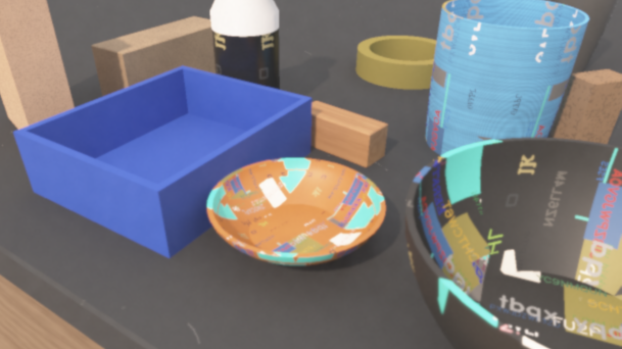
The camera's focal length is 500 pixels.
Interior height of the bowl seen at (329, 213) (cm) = 2.0
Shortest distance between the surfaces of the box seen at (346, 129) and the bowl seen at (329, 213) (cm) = 4.8
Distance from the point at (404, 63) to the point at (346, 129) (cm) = 16.0
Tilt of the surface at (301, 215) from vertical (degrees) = 90
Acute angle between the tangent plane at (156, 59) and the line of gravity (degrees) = 0
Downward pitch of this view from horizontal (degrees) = 30
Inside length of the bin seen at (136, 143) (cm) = 13.7
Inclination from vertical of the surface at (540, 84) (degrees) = 1
